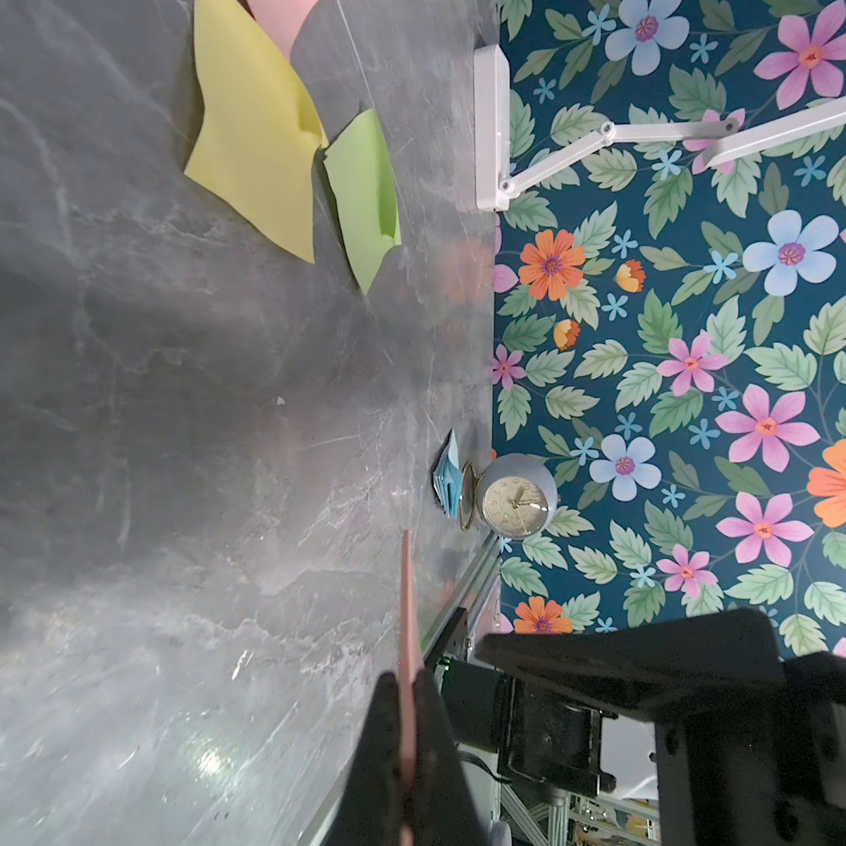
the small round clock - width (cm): 8.5
